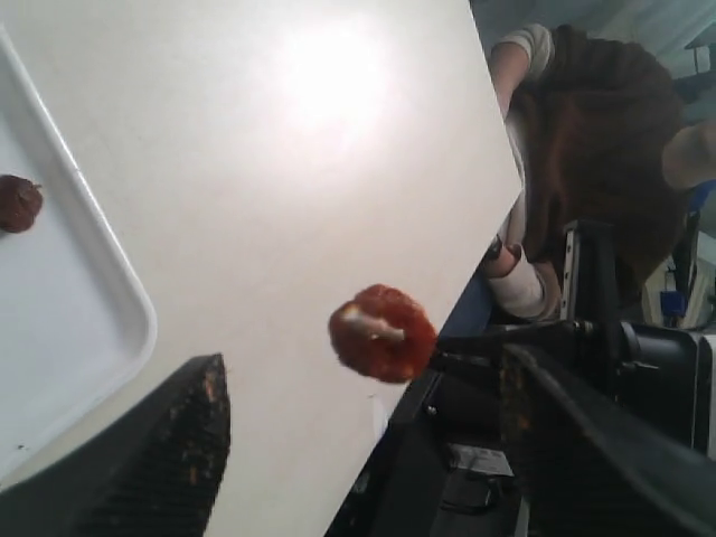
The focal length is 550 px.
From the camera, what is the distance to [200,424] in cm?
10.1

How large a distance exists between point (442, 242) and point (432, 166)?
0.092m

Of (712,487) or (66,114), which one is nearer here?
(712,487)

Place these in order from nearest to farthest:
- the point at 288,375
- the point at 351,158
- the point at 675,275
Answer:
the point at 288,375
the point at 351,158
the point at 675,275

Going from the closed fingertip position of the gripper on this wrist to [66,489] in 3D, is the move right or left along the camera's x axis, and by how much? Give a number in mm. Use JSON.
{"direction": "left", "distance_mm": 38}

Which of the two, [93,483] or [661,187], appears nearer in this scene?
[93,483]

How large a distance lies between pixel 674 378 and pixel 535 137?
1.033 metres

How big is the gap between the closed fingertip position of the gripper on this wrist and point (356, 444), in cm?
40.4

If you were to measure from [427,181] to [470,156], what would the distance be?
13.3 cm

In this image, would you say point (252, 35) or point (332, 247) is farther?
point (332, 247)

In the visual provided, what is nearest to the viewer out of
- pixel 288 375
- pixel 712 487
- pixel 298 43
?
pixel 712 487

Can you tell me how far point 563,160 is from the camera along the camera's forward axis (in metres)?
1.180

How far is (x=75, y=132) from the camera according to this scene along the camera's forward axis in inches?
12.46

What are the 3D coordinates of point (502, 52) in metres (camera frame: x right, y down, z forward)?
(0.317, -0.412, 1.194)

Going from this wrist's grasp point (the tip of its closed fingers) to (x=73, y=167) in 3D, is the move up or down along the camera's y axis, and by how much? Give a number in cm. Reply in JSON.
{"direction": "up", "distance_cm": 7.4}

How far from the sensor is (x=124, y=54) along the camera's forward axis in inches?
13.62

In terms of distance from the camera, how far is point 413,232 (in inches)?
23.92

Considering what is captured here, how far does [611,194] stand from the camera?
1179 millimetres

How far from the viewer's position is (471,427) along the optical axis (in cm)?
54.6

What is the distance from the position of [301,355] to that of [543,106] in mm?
989

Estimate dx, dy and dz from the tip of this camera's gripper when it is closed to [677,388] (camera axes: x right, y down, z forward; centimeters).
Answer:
(13.8, 3.1, 12.2)

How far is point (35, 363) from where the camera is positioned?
11.34 inches

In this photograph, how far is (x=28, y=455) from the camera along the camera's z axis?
0.280m

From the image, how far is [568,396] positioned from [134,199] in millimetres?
309

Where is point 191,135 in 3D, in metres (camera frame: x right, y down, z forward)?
(-0.113, -0.074, 0.381)

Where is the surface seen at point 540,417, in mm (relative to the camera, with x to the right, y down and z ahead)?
(33, 31, 98)

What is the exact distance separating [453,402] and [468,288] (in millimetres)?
588
